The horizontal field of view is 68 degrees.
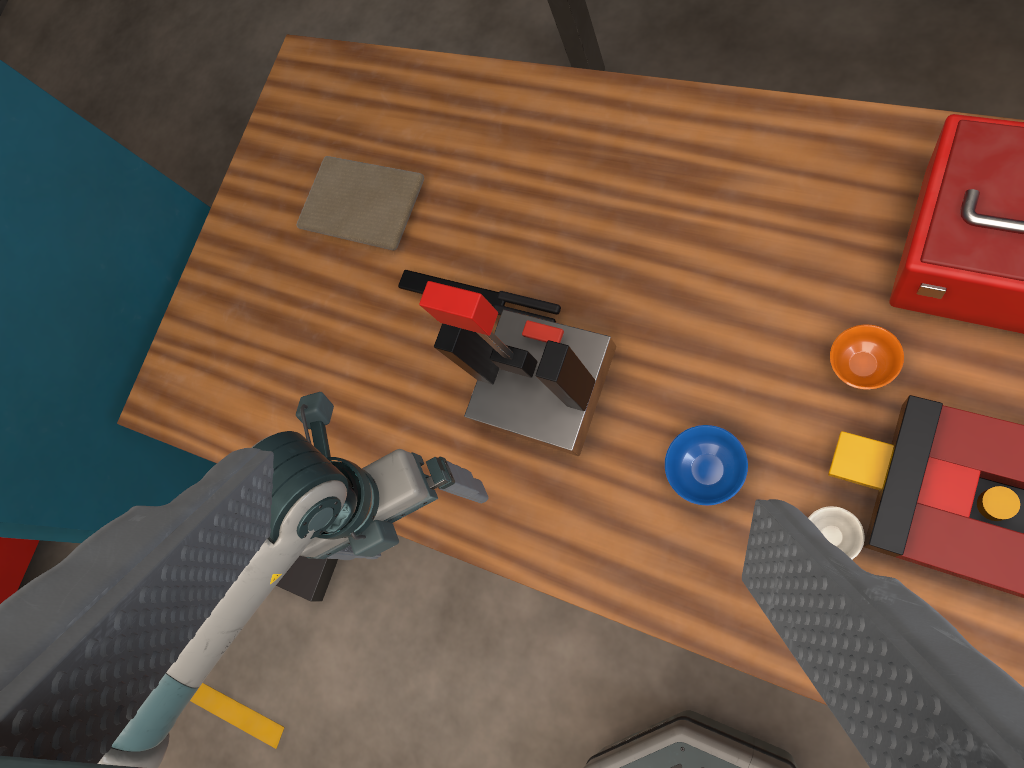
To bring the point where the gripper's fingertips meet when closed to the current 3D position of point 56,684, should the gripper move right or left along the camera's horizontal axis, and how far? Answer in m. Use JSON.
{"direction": "left", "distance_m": 0.061}

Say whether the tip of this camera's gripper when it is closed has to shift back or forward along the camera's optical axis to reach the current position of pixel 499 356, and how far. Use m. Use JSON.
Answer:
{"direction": "forward", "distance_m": 0.817}

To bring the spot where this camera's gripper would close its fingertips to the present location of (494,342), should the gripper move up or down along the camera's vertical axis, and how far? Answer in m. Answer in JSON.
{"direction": "up", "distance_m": 0.088}

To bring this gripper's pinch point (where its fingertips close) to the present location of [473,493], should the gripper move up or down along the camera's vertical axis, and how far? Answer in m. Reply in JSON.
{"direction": "down", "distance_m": 0.077}

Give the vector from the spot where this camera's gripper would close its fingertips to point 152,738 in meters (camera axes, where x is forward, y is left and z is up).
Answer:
(0.378, 0.277, -0.237)

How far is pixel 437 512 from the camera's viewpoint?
1184 mm

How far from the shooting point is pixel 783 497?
1.037 meters

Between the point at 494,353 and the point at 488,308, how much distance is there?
18.9cm

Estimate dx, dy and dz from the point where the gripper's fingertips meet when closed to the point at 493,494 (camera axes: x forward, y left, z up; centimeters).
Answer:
(95.9, 2.9, -13.4)

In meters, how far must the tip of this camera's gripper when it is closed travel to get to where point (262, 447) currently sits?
0.417

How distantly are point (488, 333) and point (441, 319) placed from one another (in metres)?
0.057

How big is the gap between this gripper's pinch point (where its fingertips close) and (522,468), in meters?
0.960

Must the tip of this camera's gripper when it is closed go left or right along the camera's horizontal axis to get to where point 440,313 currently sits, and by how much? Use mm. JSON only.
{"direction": "left", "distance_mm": 79}

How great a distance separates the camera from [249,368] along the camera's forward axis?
1365 mm

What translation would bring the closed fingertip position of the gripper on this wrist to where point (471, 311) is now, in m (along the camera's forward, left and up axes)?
(0.608, 0.044, 0.114)

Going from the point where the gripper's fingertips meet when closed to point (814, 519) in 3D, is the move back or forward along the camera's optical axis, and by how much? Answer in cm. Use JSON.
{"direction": "forward", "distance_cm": 78.9}

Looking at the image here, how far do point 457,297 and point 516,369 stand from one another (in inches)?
8.92

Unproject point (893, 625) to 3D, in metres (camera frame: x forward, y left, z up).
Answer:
(0.139, -0.070, -0.044)

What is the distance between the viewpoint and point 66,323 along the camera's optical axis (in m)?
1.357

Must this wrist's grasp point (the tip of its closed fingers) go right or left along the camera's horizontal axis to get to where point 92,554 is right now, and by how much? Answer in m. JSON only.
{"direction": "left", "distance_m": 0.074}
